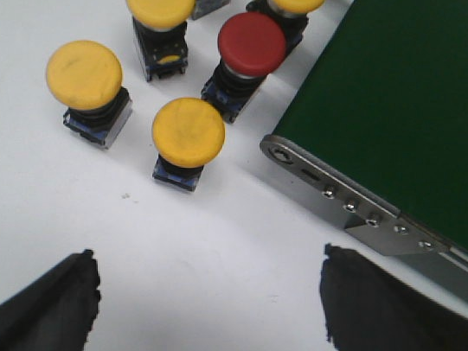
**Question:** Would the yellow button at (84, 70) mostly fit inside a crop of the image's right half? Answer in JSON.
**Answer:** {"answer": "no"}

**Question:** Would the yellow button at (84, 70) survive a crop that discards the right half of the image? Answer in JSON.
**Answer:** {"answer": "yes"}

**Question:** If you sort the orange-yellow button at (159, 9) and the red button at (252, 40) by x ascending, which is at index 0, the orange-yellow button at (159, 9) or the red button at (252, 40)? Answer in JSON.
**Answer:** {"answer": "the orange-yellow button"}

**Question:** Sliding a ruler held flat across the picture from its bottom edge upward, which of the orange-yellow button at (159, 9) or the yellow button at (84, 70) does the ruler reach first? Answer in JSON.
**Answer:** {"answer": "the yellow button"}

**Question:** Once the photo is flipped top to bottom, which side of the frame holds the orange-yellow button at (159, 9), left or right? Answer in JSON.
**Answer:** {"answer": "left"}

